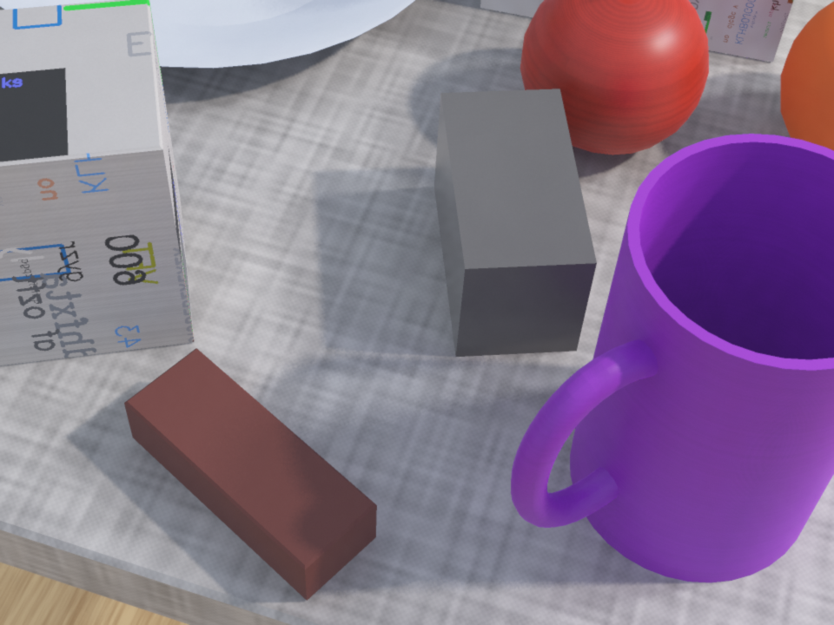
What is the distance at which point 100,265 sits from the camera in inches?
16.30

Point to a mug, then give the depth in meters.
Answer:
[698, 400], 0.339 meters

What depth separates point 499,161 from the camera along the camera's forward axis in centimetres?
44.5

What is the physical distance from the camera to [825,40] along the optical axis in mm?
471

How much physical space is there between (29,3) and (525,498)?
29.6cm

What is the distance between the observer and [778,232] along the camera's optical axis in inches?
15.25

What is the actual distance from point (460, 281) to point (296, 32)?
0.496ft

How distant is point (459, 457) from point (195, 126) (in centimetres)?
17.3

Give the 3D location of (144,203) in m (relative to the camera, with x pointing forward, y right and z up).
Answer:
(0.396, -0.079, 0.032)

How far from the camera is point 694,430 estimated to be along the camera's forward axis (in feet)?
1.142

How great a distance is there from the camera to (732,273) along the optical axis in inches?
15.99

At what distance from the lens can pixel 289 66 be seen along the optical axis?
53.6 cm

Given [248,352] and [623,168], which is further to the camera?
[623,168]

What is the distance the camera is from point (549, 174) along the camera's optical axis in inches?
17.40

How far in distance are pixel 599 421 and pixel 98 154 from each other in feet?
0.524

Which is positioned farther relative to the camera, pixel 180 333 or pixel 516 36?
pixel 516 36

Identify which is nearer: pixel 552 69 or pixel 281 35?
pixel 552 69

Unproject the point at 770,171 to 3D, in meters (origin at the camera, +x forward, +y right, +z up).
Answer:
(0.370, 0.096, 0.039)
